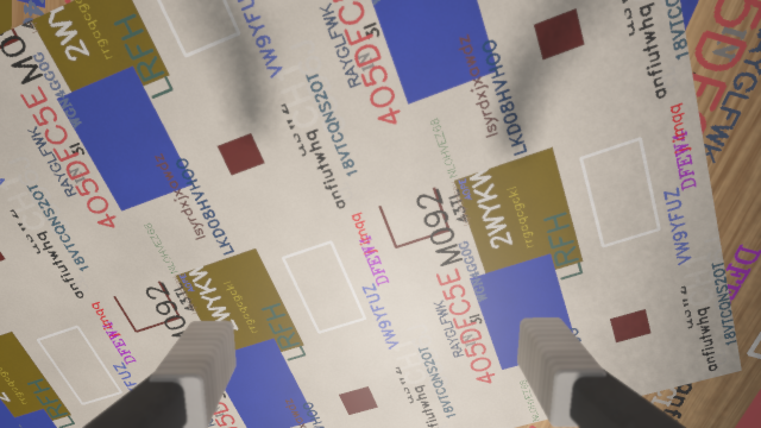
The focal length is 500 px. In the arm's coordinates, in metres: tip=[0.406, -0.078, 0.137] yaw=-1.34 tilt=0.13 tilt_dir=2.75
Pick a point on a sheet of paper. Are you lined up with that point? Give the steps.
Sheet of paper: pixel (352, 205)
Going straight down, the gripper lands at: (386, 246)
Gap right in the picture ≈ -0.012 m
Gap up in the picture ≈ 0.016 m
Picture right, in the arm's axes = (cos(yaw), sin(yaw)) = (cos(-1.34), sin(-1.34)) = (0.229, -0.973)
Picture up, in the arm's axes = (-sin(yaw), cos(yaw)) = (0.973, 0.229)
Move = gap right × picture right + gap up × picture up = -0.012 × (0.229, -0.973) + 0.016 × (0.973, 0.229) = (0.013, 0.015) m
Goal = tip + move = (0.406, -0.078) + (0.013, 0.015) = (0.419, -0.063) m
Distance to move = √(0.013² + 0.015²) = 0.01985 m
Lined up (within 0.02 m)? 0.01985 < 0.02, so yes
